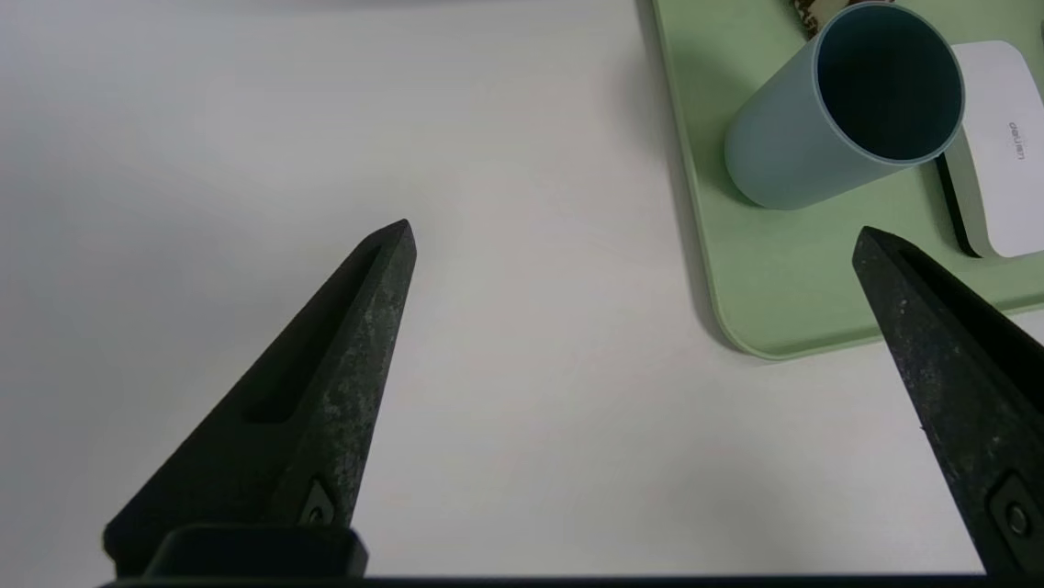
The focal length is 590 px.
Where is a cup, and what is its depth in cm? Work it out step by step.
Position in the image: (870, 58)
Endpoints: (761, 205), (939, 35)
Size in pixels = √((939 − 761)² + (205 − 35)²) = 246 px
Physical size ≈ 11.1 cm
Distance = focal length × physical size ÷ size in pixels = 590 × 11.1 ÷ 246 = 26.6 cm
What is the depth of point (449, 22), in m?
0.324
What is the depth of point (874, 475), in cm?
32.7
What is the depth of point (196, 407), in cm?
27.4
